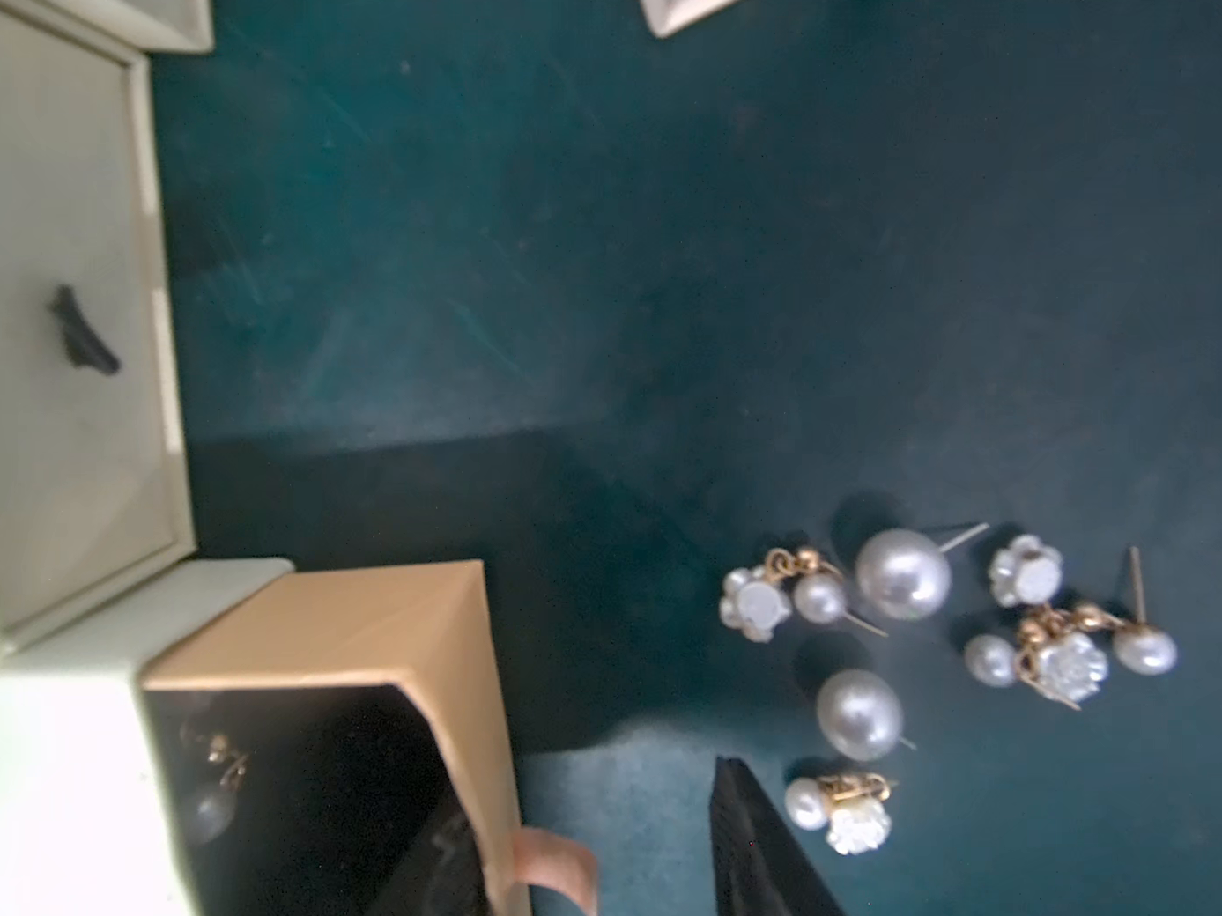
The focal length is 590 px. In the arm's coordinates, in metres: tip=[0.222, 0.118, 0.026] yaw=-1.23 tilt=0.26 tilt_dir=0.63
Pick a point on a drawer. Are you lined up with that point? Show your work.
Drawer: pixel (15, 101)
Going straight down, the gripper lands at: (591, 723)
Gap right in the image ≈ -0.075 m
Gap up in the image ≈ 0.096 m
Image right, in the arm's axes = (cos(yaw), sin(yaw)) = (cos(-1.23), sin(-1.23)) = (0.334, -0.942)
Image up, in the arm's axes = (-sin(yaw), cos(yaw)) = (0.942, 0.334)
Move = gap right × image right + gap up × image up = -0.075 × (0.334, -0.942) + 0.096 × (0.942, 0.334) = (0.065, 0.103) m
New position = tip + move = (0.222, 0.118) + (0.065, 0.103) = (0.287, 0.221) m
Length of the move = √(0.065² + 0.103²) = 0.122 m
Lined up (within 0.02 m)? 0.122 ≥ 0.02, so no
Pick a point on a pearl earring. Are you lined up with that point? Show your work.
Pearl earring: pixel (902, 567)
Going straight down, the gripper lands at: (591, 723)
Gap right in the image ≈ 0.050 m
Gap up in the image ≈ 0.035 m
Image right, in the arm's axes = (cos(yaw), sin(yaw)) = (cos(-1.23), sin(-1.23)) = (0.334, -0.942)
Image up, in the arm's axes = (-sin(yaw), cos(yaw)) = (0.942, 0.334)
Move = gap right × image right + gap up × image up = 0.050 × (0.334, -0.942) + 0.035 × (0.942, 0.334) = (0.050, -0.035) m
New position = tip + move = (0.222, 0.118) + (0.050, -0.035) = (0.272, 0.083) m
Length of the move = √(0.050² + (-0.035)²) = 0.061 m
Lined up (within 0.02 m)? 0.061 ≥ 0.02, so no
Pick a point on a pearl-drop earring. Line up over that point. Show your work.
Pearl-drop earring: pixel (861, 713)
Going straight down, the gripper lands at: (591, 723)
Gap right in the image ≈ 0.046 m
Gap up in the image ≈ 0.010 m
Image right, in the arm's axes = (cos(yaw), sin(yaw)) = (cos(-1.23), sin(-1.23)) = (0.334, -0.942)
Image up, in the arm's axes = (-sin(yaw), cos(yaw)) = (0.942, 0.334)
Move = gap right × image right + gap up × image up = 0.046 × (0.334, -0.942) + 0.010 × (0.942, 0.334) = (0.025, -0.040) m
New position = tip + move = (0.222, 0.118) + (0.025, -0.040) = (0.247, 0.078) m
Length of the move = √(0.025² + (-0.040)²) = 0.047 m
Lined up before moving (within 0.02 m)? 0.047 ≥ 0.02, so no
